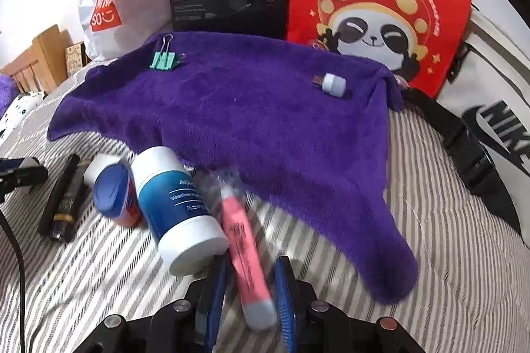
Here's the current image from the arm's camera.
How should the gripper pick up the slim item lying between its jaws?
Close the jaws gently around its sides so it doesn't get squashed or slip.

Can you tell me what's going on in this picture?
A gripper reaches toward a pink tube on a striped fabric surface, with a blue and white bottle, a purple cloth and other small items around it.

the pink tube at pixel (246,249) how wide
0.014 m

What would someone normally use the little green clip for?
It is normally used to hold sheets of paper together.

